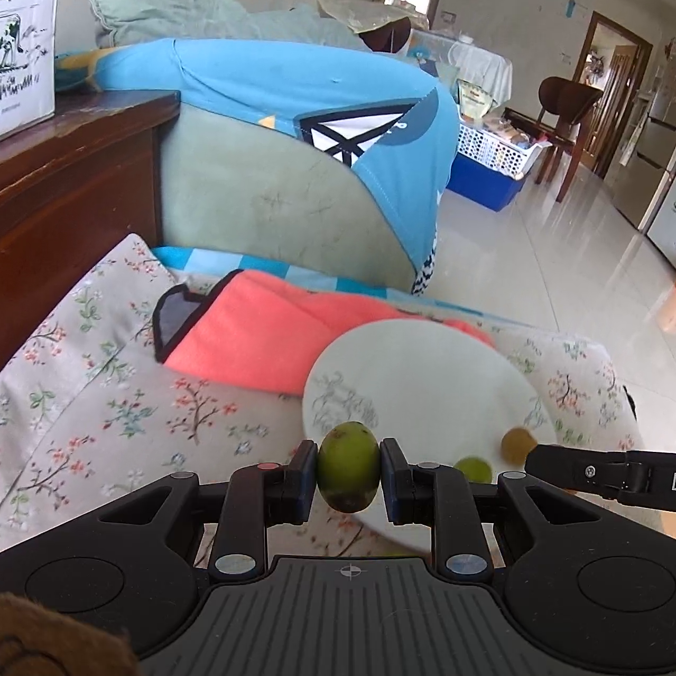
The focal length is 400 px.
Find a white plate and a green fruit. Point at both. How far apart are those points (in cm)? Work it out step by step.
White plate: pixel (423, 383), depth: about 31.6 cm
Green fruit: pixel (350, 457), depth: about 12.9 cm
Offset across the image: about 5.9 cm
Depth offset = 31.6 - 12.9 = 18.7 cm
Distance = sqrt(offset across the image^2 + depth offset^2) = sqrt(5.9^2 + 18.7^2) = 19.6 cm
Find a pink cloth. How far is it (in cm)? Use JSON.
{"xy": [265, 331], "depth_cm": 30.2}
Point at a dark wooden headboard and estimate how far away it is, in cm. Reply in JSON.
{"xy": [80, 166], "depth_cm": 24.1}
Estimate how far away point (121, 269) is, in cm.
32.2
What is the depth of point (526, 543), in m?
0.07
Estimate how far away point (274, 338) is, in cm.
30.0
